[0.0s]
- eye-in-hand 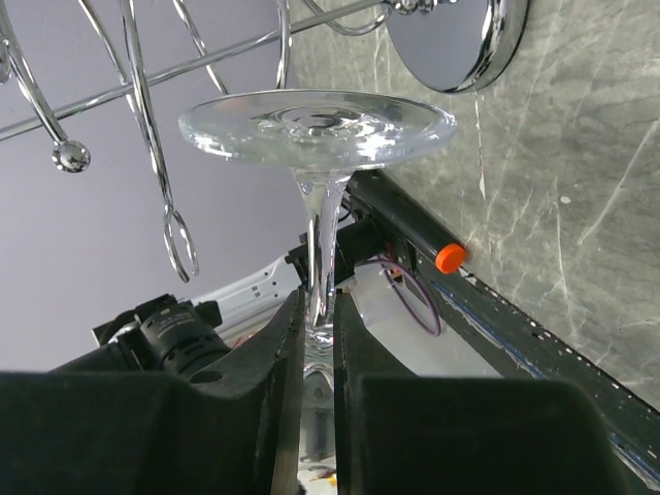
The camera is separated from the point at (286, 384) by 2.5 in.
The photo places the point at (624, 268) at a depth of 9.8 in.
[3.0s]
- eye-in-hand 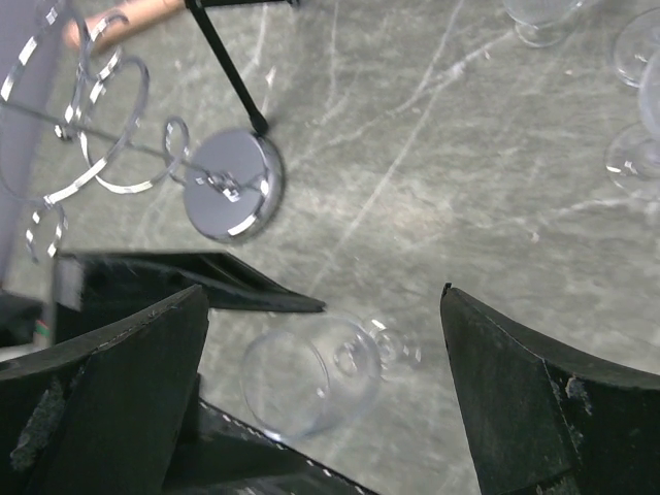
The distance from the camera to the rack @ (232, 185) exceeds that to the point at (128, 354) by 15.8 in.
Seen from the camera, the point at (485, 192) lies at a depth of 15.2 in.
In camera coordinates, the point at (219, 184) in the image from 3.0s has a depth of 19.7 in.
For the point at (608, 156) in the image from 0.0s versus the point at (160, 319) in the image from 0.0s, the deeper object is the point at (160, 319) in the image from 0.0s.
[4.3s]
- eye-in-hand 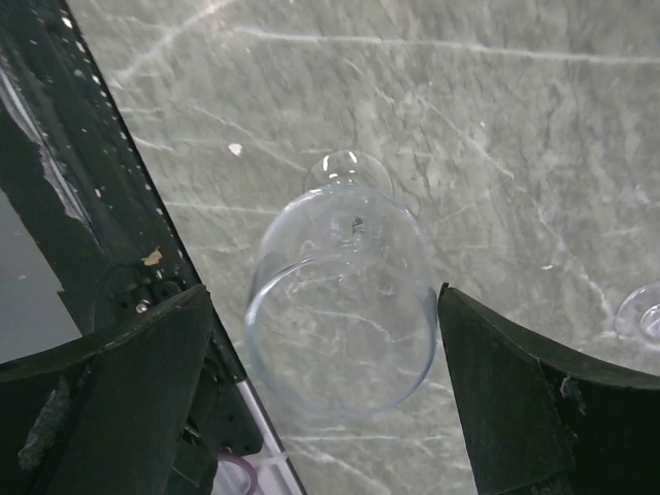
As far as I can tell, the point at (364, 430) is 15.7 in from the camera.
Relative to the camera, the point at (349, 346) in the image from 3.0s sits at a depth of 16.9 in.
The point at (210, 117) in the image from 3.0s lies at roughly 21.8 in from the camera.
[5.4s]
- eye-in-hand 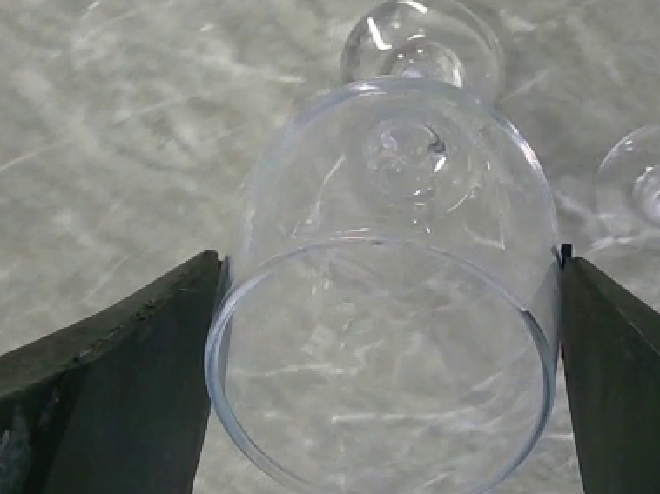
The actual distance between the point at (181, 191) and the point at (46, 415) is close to 10.3 in.
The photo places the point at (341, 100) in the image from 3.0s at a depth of 18.3 in.
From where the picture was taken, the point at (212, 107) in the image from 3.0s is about 21.8 in away.
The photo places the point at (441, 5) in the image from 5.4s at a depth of 11.3 in.
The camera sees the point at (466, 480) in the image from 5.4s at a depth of 5.6 in.
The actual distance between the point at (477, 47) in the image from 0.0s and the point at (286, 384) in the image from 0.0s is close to 10.6 in.
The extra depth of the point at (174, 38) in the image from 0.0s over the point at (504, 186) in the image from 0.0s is 14.0 in.
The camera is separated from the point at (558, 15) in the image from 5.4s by 11.2 in.
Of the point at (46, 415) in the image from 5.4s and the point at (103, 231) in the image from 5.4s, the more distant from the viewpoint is the point at (103, 231) in the image from 5.4s.
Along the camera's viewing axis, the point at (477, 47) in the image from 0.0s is 10.4 in out.
